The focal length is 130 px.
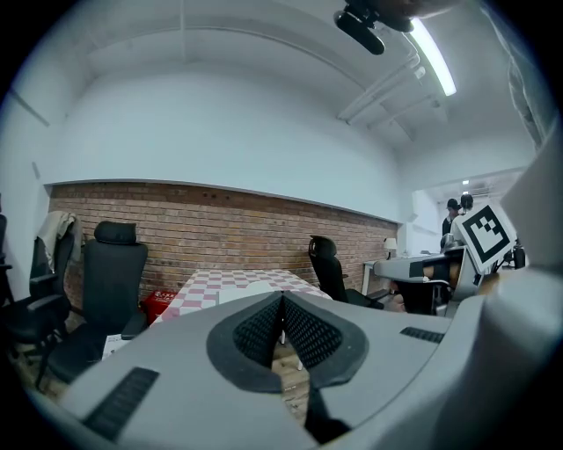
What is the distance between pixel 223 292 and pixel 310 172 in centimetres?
124.2

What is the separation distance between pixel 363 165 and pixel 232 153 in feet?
5.67

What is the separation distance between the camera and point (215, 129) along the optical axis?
36.13 inches

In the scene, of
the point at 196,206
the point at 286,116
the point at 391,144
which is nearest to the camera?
the point at 196,206

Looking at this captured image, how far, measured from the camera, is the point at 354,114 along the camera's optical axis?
145.7 cm

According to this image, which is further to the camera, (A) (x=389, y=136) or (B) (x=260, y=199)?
(A) (x=389, y=136)

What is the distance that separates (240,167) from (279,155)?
1.248 feet

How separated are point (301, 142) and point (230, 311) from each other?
1.50 meters

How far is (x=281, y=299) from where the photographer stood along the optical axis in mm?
99

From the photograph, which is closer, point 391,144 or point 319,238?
point 319,238

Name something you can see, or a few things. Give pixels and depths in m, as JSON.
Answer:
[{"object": "table", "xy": [202, 285], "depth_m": 0.686}]

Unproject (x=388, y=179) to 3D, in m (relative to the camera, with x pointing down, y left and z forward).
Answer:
(-0.836, -1.911, 1.918)

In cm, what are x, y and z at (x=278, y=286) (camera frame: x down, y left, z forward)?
(38.6, 1.6, 80.3)

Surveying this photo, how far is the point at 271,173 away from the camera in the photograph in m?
1.10

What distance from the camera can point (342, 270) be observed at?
5.073 feet

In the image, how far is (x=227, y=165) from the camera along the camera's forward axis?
960 mm

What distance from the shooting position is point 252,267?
113.6 centimetres

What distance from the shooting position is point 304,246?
1344 mm
